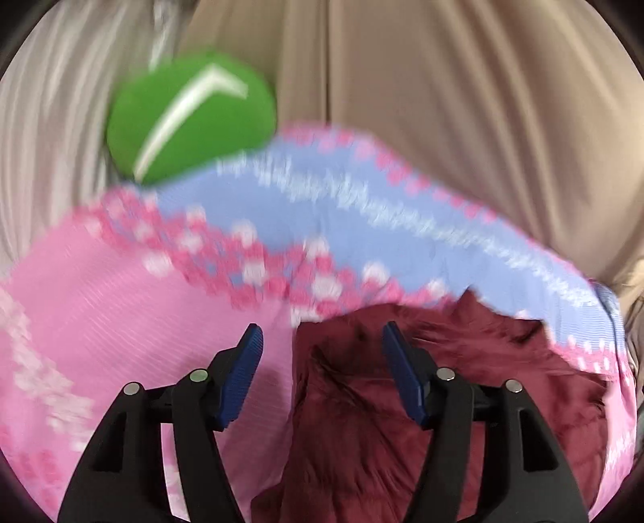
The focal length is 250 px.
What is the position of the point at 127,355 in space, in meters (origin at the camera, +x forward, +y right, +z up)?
(0.159, -0.173, -0.084)

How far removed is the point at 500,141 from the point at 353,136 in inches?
12.68

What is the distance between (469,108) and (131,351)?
0.633 m

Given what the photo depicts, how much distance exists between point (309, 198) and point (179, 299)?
0.254 m

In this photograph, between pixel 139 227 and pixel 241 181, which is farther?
pixel 241 181

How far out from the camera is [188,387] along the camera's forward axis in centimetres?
6.5

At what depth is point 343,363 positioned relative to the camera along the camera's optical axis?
7.50 inches

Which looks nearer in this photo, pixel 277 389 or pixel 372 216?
pixel 277 389

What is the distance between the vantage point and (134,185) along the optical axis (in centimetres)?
35.0

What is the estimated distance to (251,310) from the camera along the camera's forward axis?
0.787 feet

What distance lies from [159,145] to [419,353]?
0.497 m

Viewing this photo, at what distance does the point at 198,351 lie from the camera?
0.189 metres

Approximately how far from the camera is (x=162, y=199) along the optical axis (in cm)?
33.1

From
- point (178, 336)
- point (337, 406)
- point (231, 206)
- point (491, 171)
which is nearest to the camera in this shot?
point (337, 406)

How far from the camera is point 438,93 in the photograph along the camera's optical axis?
1.172ft

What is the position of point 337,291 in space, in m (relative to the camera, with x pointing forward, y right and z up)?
(0.281, 0.020, -0.033)

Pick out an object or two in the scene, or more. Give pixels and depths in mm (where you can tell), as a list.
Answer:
- blurred green round cushion (189,117): 355 mm
- crumpled maroon garment (382,402)
- pink-and-blue floral sheet (141,290): 219 mm

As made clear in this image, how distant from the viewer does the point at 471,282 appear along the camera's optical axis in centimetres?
34.7
